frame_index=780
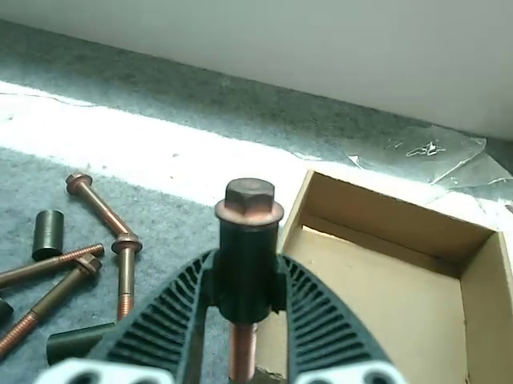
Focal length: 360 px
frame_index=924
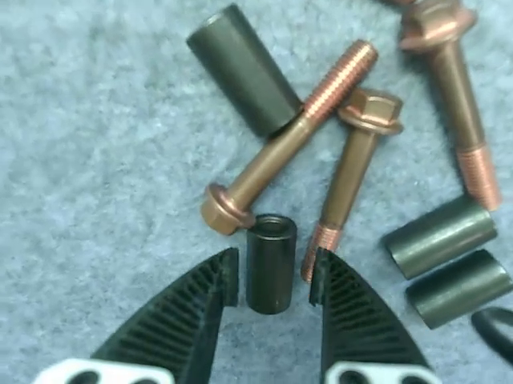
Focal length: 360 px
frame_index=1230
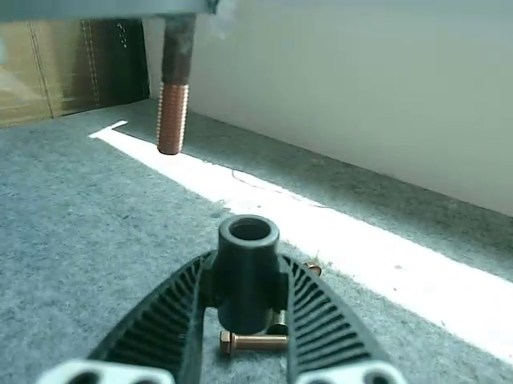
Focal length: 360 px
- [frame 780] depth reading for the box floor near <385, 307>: 263 mm
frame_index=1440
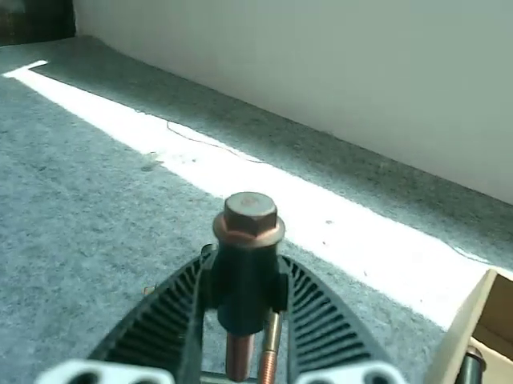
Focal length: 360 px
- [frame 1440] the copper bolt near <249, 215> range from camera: 97 mm
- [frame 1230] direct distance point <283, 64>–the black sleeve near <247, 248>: 482 mm
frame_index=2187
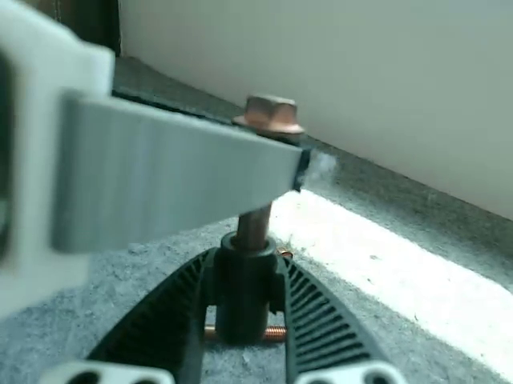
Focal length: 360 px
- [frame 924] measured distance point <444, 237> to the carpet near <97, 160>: 121 mm
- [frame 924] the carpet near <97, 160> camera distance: 124 mm
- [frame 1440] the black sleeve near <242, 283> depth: 108 mm
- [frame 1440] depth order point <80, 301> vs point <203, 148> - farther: Point <203, 148>
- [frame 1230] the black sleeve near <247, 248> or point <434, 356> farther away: Point <434, 356>
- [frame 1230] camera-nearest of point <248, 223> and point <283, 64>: Point <248, 223>
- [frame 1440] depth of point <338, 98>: 471 mm
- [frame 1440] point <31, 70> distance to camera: 526 mm
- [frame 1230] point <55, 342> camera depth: 249 mm
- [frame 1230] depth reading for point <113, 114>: 668 mm
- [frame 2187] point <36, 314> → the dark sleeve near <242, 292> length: 182 mm
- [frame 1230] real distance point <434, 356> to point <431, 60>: 320 mm
